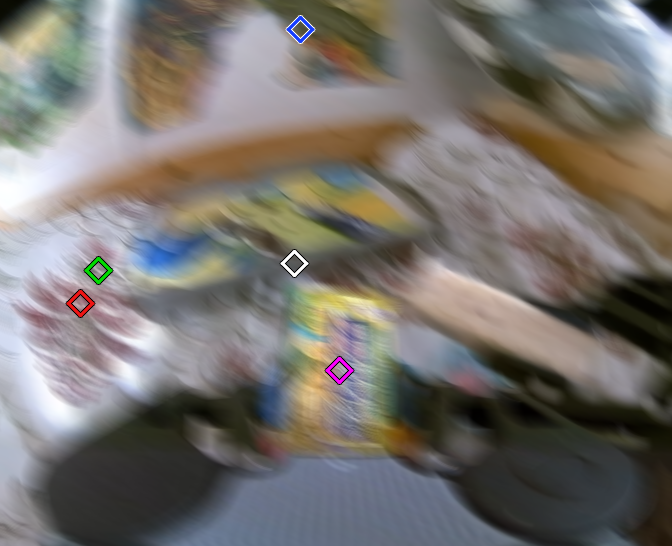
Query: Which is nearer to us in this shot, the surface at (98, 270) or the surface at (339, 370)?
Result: the surface at (339, 370)
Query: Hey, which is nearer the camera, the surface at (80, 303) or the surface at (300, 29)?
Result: the surface at (80, 303)
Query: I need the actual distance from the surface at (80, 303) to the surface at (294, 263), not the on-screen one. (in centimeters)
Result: 25.2 centimetres
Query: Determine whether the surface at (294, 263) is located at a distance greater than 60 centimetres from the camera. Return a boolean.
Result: false
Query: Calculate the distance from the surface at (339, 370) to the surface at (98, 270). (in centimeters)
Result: 32.4 centimetres
